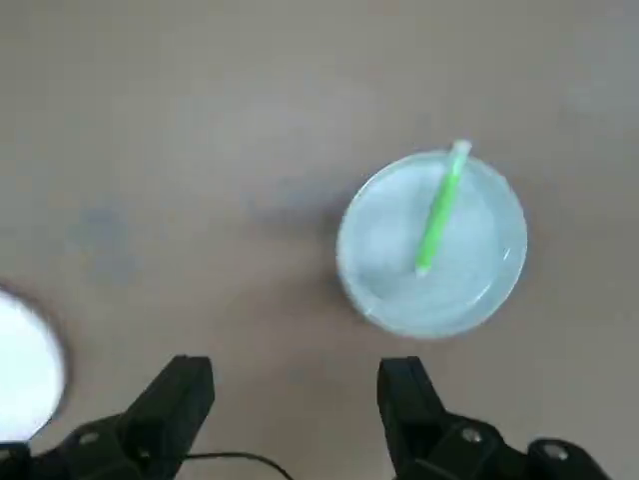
(1) Tell me how far into the scene point x=99, y=281 sits, measured from the camera.
Solution: 40.4cm
(2) How far away does point x=439, y=251 sit from the point where this was shot?
Solution: 39.2cm
(3) How far is point x=175, y=66 from where the picture was taken?
Solution: 36.7cm
(4) What depth would a depth sensor at the camera report for point x=365, y=79?
Solution: 36.8cm
(5) Estimate, in the real 3D scene, the distance from point x=99, y=281 to point x=439, y=251.
Solution: 35.6cm
(6) How distant is point x=365, y=79 from point x=347, y=460?
Solution: 41.1cm
(7) Can you tell me whether point x=347, y=460 or point x=464, y=40 is closer to the camera?
Solution: point x=464, y=40
